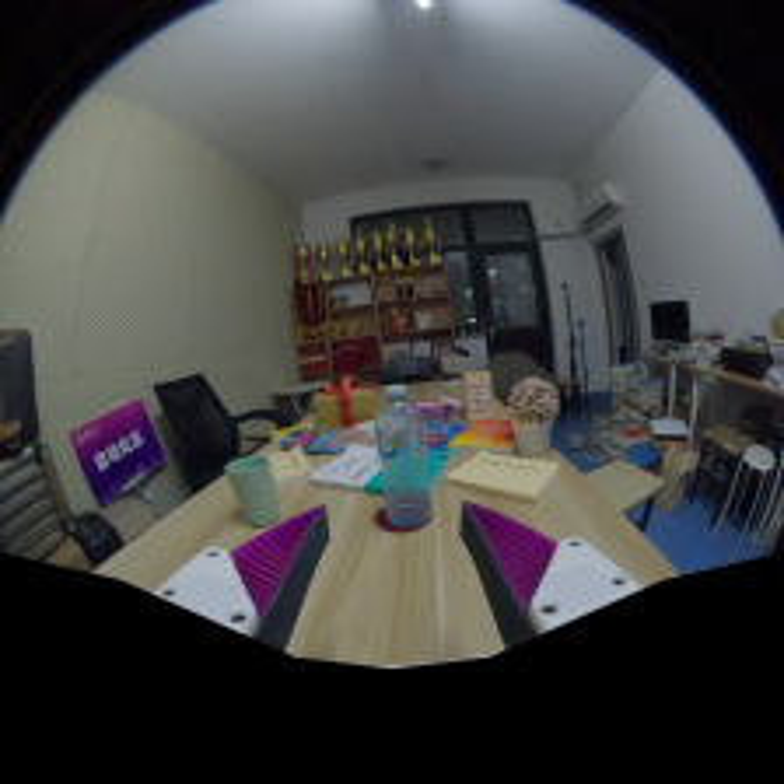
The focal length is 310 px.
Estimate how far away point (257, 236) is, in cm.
256.2
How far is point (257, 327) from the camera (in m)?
2.655
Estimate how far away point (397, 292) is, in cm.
331.1
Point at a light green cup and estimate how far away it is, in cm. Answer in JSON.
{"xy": [250, 481], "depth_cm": 43.8}
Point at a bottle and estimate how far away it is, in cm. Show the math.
Position in the image: (400, 432)
Endpoints: (384, 457), (426, 455)
Apparent span = √((426 - 384)² + (457 - 455)²) = 42 px
True span ≈ 5.8 cm
Distance = focal length · true span / apparent span = 310 · 5.8 / 42 = 42.8 cm
